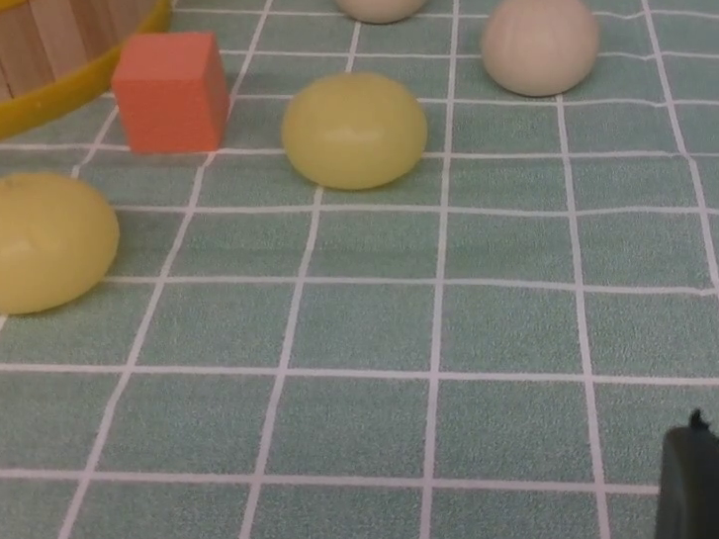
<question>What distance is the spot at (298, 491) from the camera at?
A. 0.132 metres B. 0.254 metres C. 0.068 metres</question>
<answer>B</answer>
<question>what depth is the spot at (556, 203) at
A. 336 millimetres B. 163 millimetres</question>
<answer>A</answer>
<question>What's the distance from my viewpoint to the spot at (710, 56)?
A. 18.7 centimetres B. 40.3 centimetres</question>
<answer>B</answer>
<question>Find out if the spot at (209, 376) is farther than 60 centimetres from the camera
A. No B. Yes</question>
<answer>A</answer>
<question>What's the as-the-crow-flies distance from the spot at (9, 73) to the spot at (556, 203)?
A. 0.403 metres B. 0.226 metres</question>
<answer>B</answer>
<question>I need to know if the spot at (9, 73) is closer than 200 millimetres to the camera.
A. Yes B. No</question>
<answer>B</answer>
